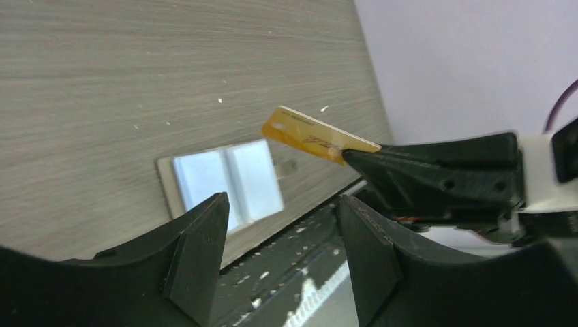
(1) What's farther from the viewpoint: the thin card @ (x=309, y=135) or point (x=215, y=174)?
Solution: Point (x=215, y=174) is further away.
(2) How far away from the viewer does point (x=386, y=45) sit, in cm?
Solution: 75.3 cm from the camera.
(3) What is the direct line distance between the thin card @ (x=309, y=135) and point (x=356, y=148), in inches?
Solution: Just about 1.5 in.
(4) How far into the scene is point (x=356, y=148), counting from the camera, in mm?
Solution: Looks like 231 mm.
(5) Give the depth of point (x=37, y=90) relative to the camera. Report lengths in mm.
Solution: About 236 mm.
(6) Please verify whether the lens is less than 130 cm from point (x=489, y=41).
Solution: yes
